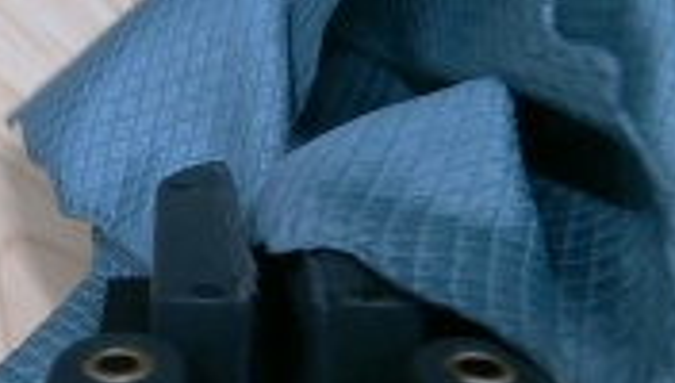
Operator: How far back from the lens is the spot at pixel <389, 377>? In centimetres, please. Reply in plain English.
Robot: The spot at pixel <389, 377> sits 7.8 centimeters from the camera.
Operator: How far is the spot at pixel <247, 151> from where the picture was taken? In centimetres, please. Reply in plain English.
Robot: Relative to the camera, the spot at pixel <247, 151> sits at a depth of 10.5 centimeters.
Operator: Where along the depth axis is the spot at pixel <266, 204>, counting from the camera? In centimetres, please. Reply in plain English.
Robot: The spot at pixel <266, 204> lies at roughly 9.7 centimeters from the camera.
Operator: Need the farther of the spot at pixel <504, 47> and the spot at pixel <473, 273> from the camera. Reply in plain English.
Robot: Given the spot at pixel <504, 47> and the spot at pixel <473, 273>, the farther one from the lens is the spot at pixel <504, 47>.
